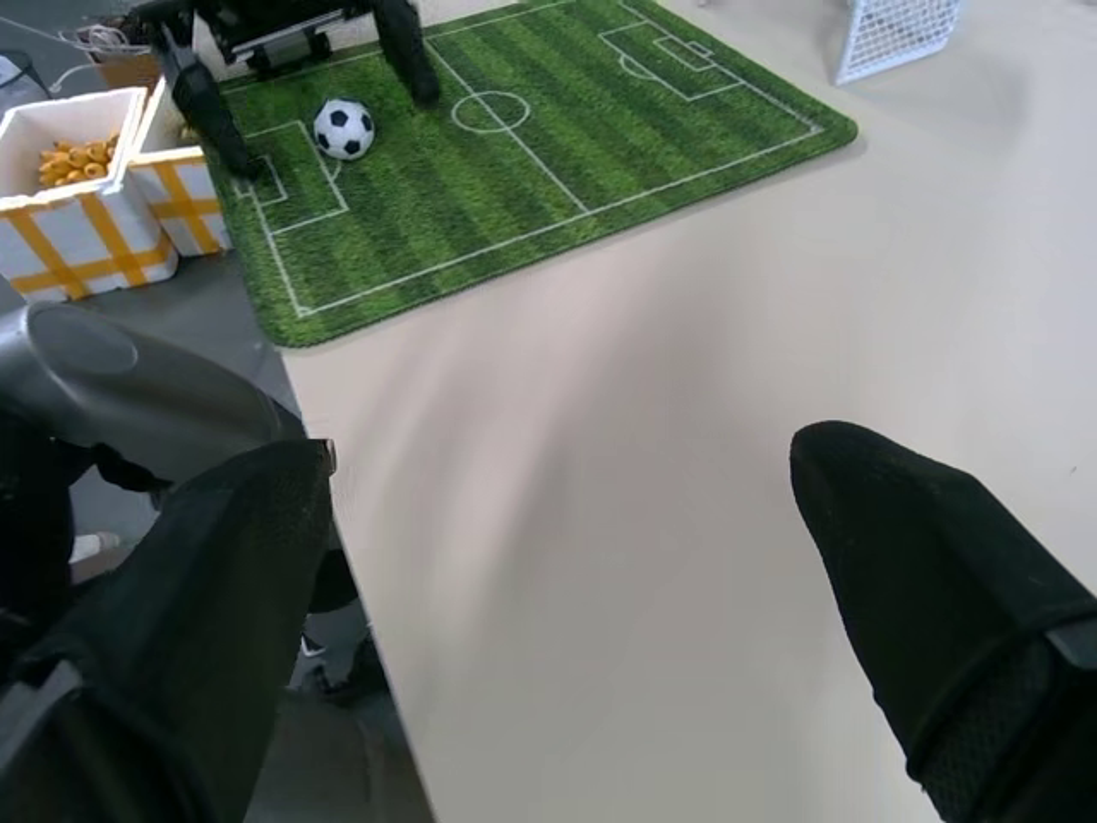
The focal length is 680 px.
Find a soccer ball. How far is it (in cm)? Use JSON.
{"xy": [340, 129], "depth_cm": 27.7}
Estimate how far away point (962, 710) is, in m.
0.07
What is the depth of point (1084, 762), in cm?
5.5
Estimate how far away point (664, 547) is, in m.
0.17
